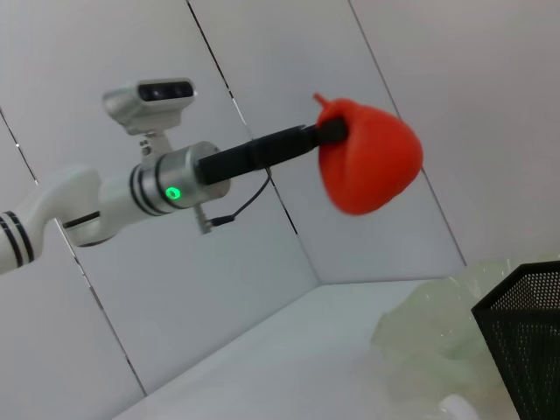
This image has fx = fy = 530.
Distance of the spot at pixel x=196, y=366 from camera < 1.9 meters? Yep
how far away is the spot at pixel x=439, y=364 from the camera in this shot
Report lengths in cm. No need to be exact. Looks like 48 centimeters.
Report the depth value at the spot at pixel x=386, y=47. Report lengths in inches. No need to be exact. Maybe 28 inches.
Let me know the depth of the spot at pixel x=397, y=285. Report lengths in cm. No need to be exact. It's about 89 centimeters away.
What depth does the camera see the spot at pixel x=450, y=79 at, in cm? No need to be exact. Roughly 66 centimeters from the viewpoint.
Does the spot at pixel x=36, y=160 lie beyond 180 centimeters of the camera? Nope
